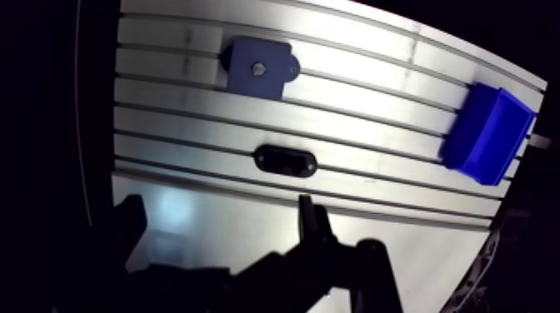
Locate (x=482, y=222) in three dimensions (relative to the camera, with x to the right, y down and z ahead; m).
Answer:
(0.458, 0.128, 0.595)

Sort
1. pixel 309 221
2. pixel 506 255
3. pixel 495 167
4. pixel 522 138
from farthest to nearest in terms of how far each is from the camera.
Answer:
pixel 506 255, pixel 495 167, pixel 522 138, pixel 309 221

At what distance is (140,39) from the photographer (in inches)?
17.34

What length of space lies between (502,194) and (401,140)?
29.9cm

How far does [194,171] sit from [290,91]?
21.5 cm

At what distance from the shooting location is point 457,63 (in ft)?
1.491

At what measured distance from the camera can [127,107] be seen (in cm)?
49.1

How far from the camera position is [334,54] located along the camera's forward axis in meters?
0.456

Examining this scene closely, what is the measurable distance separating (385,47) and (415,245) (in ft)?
1.301

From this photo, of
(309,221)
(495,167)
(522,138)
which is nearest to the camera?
(309,221)

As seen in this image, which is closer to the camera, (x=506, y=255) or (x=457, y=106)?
(x=457, y=106)

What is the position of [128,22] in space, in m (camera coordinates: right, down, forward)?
(-0.233, -0.226, 0.428)

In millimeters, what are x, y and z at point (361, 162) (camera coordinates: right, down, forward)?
(144, -4, 533)

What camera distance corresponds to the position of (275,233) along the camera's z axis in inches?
22.92

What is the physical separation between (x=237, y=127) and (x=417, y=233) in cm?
40.5

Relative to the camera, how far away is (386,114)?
495 millimetres

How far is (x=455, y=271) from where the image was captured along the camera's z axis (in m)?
0.636

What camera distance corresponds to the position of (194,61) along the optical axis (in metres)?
0.459

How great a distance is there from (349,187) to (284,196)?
0.379 feet

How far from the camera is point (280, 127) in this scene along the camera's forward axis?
0.511 metres

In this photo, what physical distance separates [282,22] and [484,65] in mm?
362

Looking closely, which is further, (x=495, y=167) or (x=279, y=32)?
(x=495, y=167)
